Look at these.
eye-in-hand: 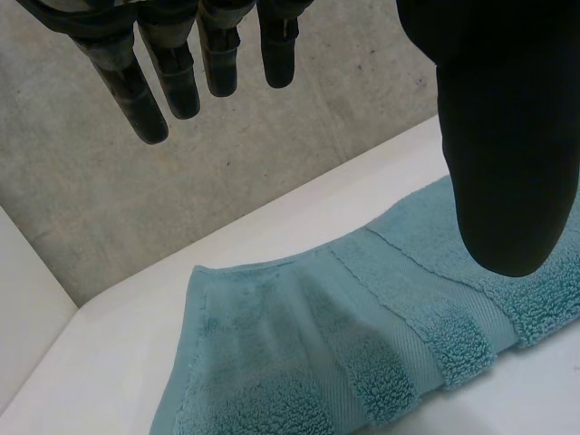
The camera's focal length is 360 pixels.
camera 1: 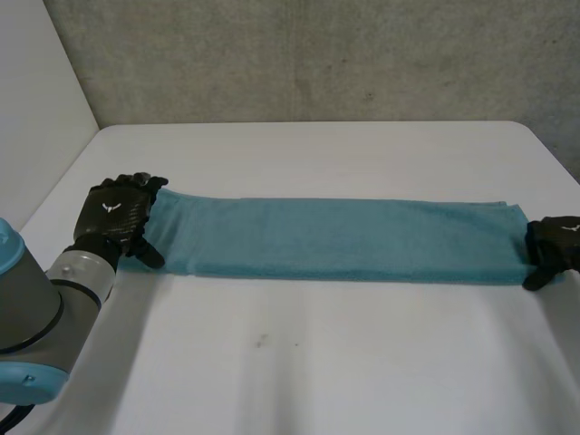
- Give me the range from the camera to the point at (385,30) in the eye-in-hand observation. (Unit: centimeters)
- Roughly 68.0 centimetres
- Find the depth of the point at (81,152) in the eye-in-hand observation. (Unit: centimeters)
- Roughly 59.5 centimetres
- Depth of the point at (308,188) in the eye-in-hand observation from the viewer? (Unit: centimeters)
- Roughly 66.4 centimetres
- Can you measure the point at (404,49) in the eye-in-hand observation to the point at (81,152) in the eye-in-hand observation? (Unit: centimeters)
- Roughly 62.7 centimetres
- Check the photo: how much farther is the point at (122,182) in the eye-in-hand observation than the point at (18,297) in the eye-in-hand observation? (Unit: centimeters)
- Roughly 11.9 centimetres
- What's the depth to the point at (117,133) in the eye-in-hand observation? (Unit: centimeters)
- Roughly 60.2 centimetres
